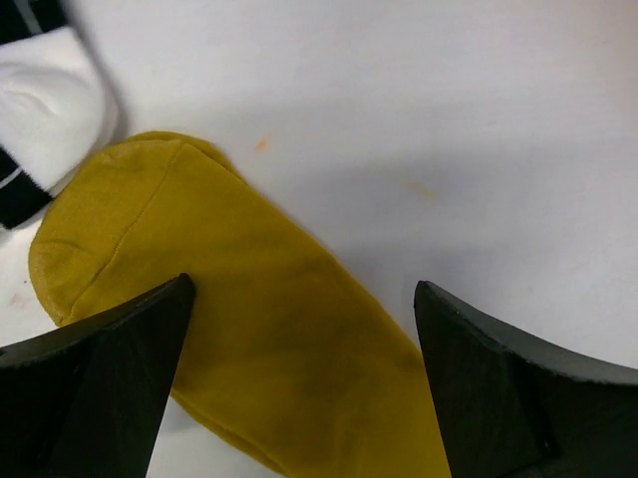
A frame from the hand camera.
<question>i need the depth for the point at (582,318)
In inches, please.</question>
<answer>7.5 inches</answer>
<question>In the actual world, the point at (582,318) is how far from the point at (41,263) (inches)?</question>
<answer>9.3 inches</answer>
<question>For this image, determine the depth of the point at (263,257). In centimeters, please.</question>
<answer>15.3 centimeters</answer>
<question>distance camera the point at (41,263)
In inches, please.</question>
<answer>5.3 inches</answer>
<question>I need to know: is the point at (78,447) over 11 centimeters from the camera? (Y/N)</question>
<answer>N</answer>
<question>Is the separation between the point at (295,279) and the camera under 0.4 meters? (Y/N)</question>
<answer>Y</answer>
